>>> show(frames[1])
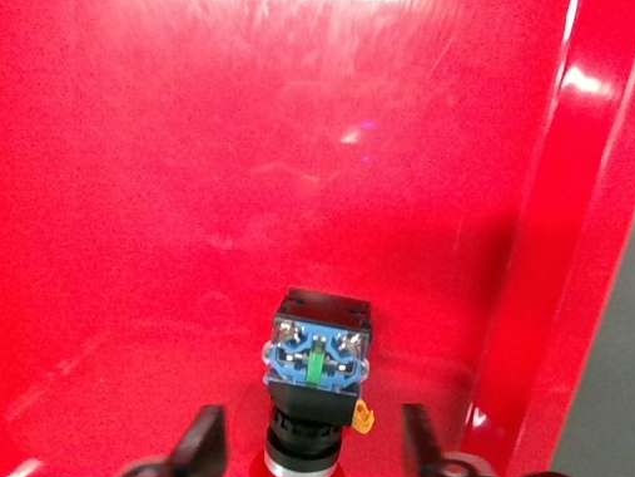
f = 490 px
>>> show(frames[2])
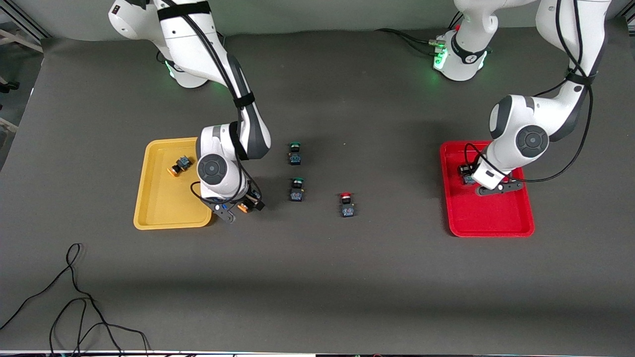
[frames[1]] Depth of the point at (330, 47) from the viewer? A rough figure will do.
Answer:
163 mm
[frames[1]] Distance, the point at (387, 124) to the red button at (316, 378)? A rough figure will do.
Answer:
88 mm
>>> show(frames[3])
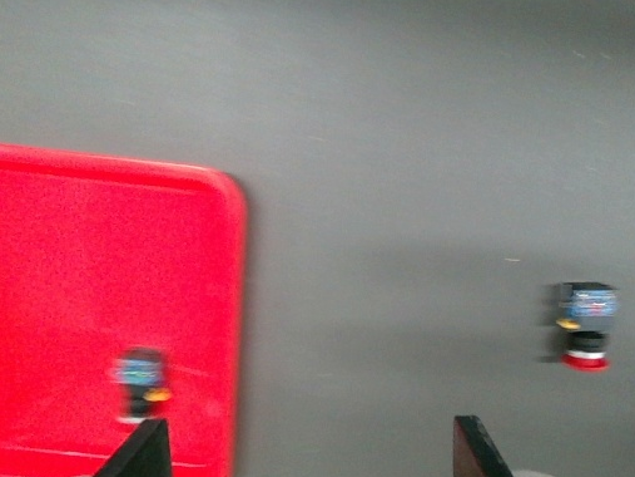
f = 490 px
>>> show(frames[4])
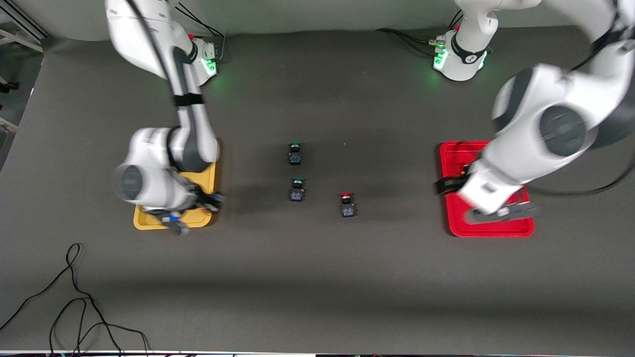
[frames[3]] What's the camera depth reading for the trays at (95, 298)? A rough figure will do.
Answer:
467 mm
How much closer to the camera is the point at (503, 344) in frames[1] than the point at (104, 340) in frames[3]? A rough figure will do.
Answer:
300 mm
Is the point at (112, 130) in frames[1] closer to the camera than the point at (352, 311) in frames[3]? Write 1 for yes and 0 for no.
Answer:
1
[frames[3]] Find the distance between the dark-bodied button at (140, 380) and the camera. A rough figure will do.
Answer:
448 mm
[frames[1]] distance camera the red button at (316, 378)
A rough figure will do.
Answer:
156 mm
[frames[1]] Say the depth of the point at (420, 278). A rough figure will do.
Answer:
180 mm
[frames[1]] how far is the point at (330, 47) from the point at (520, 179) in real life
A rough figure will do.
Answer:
79 mm
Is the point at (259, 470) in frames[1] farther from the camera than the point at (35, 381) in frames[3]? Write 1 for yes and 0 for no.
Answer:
0
